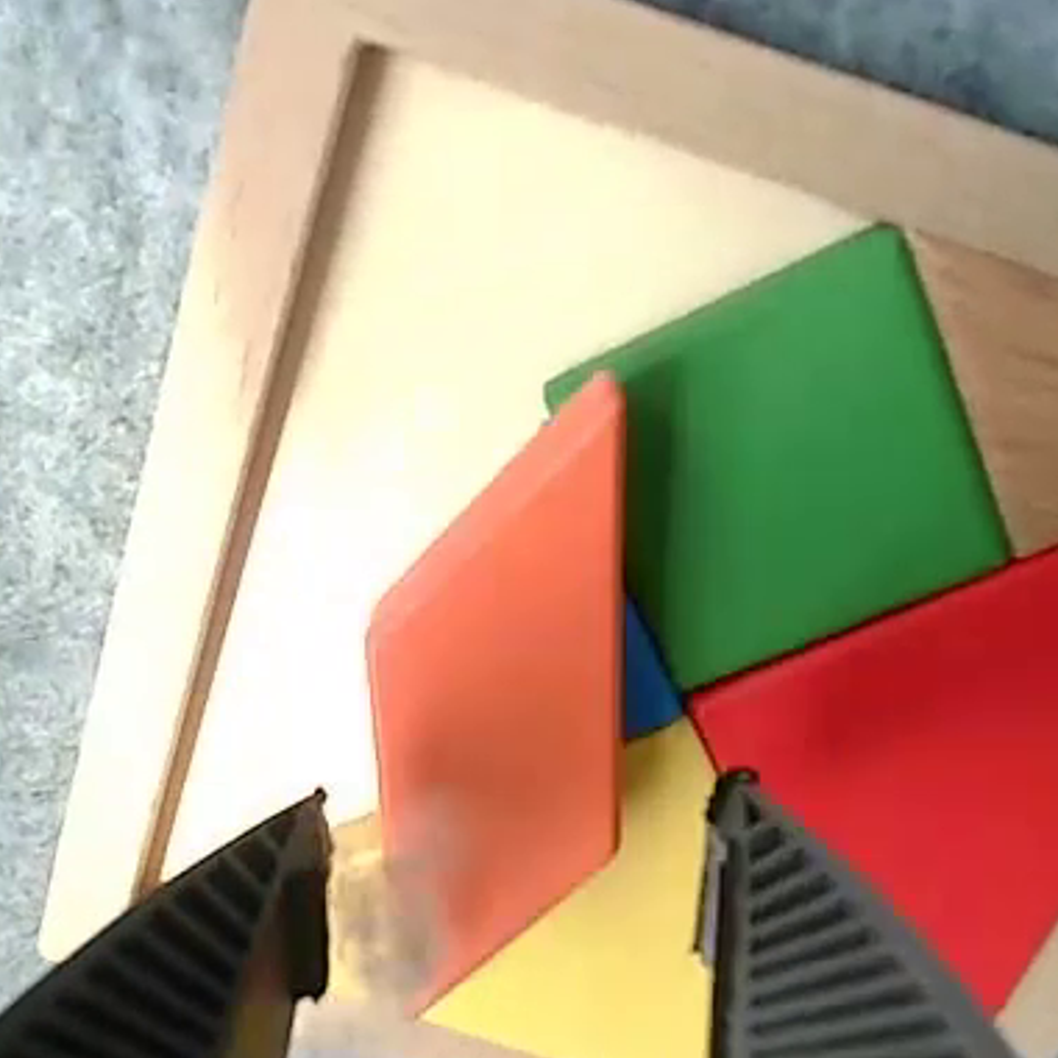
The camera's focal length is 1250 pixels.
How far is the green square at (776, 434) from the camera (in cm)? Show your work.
Real size ~ 3.5 cm
Endpoints: (717, 301), (860, 621)
Apparent size = sqrt((860 - 717)**2 + (621 - 301)**2) = 350 px
Distance = focal length * real size / apparent size = 1250 * 3.5 / 350 = 12.5 cm
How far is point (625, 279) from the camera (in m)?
0.122
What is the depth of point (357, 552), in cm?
13.7
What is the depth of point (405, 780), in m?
0.134
